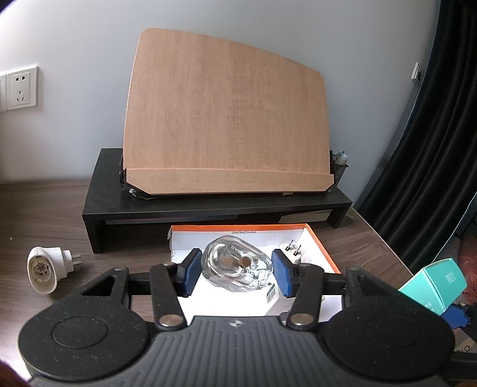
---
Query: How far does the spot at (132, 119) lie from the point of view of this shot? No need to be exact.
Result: 11 inches
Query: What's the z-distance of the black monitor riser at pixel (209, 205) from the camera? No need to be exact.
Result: 12 inches
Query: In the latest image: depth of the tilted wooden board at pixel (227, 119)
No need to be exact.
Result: 13 inches
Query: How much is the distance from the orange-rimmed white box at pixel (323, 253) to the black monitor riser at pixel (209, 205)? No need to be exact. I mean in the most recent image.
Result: 8 inches
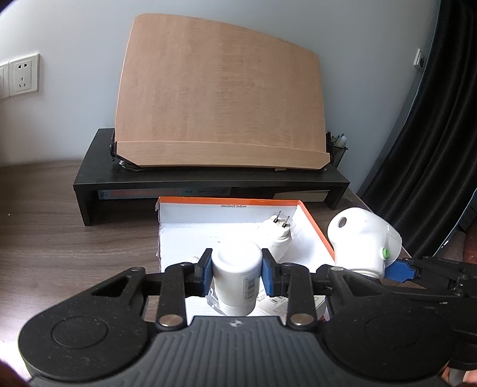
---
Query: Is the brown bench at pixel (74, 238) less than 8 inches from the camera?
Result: no
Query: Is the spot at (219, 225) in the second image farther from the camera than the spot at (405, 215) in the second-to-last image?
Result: no
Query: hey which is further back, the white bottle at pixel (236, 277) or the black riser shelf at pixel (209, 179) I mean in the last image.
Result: the black riser shelf
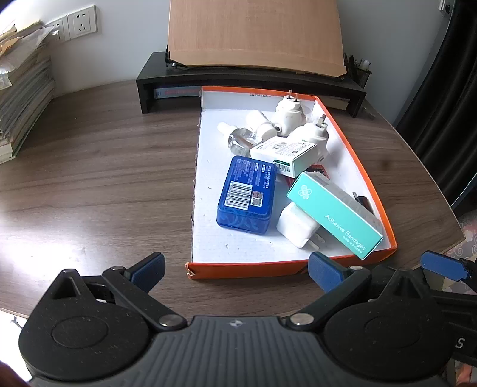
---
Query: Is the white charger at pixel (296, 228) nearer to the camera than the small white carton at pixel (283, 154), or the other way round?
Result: the white charger
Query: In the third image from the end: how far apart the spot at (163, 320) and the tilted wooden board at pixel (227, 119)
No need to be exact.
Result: 13 inches
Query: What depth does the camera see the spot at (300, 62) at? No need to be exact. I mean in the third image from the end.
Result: 17 inches
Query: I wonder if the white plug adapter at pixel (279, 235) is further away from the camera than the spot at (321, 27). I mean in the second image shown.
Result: no
